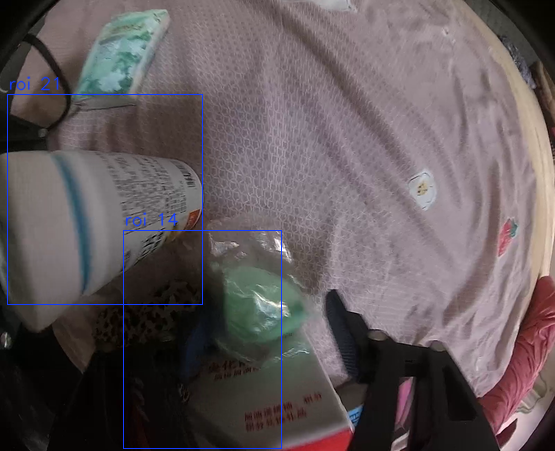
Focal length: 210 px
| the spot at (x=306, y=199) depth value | 12 centimetres. |
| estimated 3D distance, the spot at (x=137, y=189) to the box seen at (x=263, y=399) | 10 centimetres. |
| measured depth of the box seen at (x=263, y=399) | 8 centimetres. |
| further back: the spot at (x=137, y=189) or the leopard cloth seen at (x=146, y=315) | The leopard cloth seen at (x=146, y=315). |
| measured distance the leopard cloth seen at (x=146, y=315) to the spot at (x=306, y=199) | 12 centimetres. |
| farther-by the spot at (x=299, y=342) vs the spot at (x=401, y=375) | 6 centimetres. |
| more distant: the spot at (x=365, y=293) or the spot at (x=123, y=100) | The spot at (x=365, y=293). |
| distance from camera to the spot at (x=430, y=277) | 15 centimetres. |
